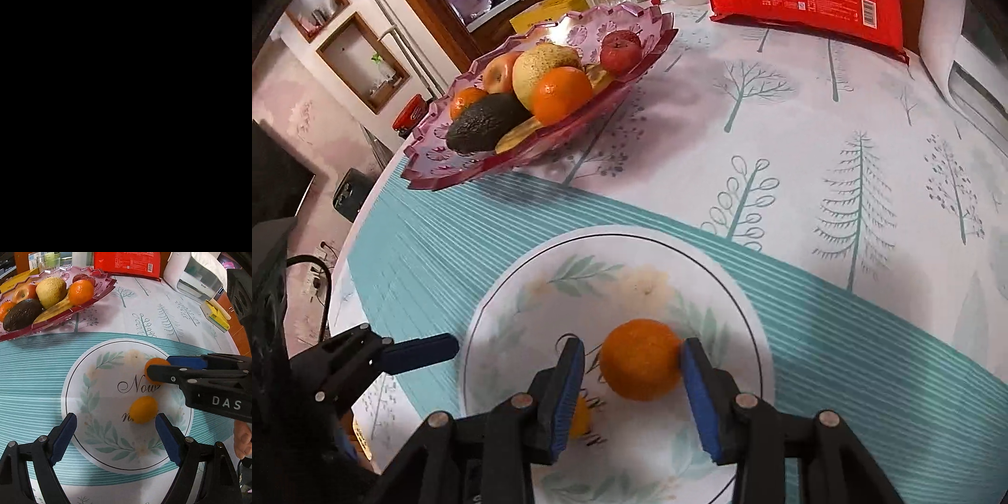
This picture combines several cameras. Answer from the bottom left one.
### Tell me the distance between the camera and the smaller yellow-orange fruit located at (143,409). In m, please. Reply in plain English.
Maybe 0.129 m.

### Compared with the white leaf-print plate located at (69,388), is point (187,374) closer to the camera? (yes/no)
Yes

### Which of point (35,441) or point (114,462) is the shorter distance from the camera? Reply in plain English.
Point (35,441) is in front.

